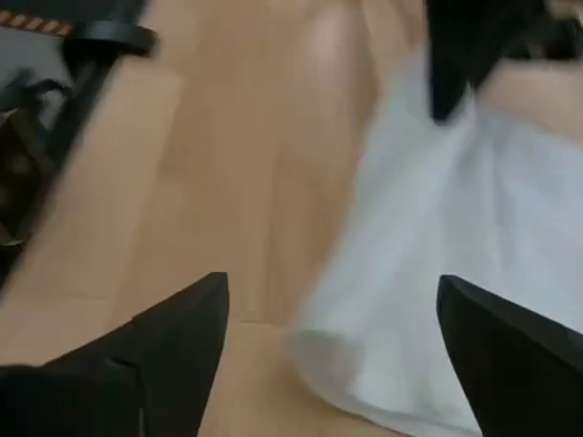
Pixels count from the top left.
Q: Looking at this photo, what's the depth of the surface at 323,271?
a) 8.9 cm
b) 19.4 cm
c) 4.1 cm
d) 42.1 cm
A: b)
Q: Let me know the depth of the surface at 519,261.
a) 5.3 cm
b) 10.7 cm
c) 43.8 cm
d) 21.6 cm
A: d)
Q: Check whether the distance from the camera to the surface at 464,234 is below 40 cm.
a) Yes
b) No
A: a)
Q: Give me the depth of the surface at 294,398.
a) 9.4 cm
b) 15.6 cm
A: b)
Q: Using depth, how far is the surface at 323,271 from the surface at 446,260?
a) 3.3 cm
b) 6.9 cm
A: b)
Q: Give me the range from the camera to the surface at 207,168.
a) 13.0 cm
b) 22.3 cm
A: b)
Q: Find the distance between the surface at 446,260 and the camera.
a) 20.9 cm
b) 35.3 cm
A: a)
